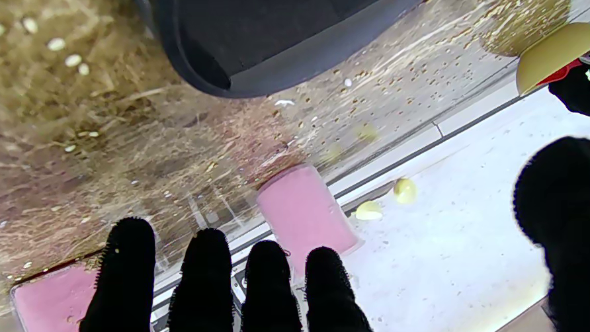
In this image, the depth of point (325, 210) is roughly 11.1 inches.
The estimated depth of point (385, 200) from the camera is 26.1 inches.
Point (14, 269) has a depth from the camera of 6.4 inches.
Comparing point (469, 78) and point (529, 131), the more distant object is point (529, 131).
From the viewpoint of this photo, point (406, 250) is 25.4 inches away.
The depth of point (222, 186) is 9.1 inches.
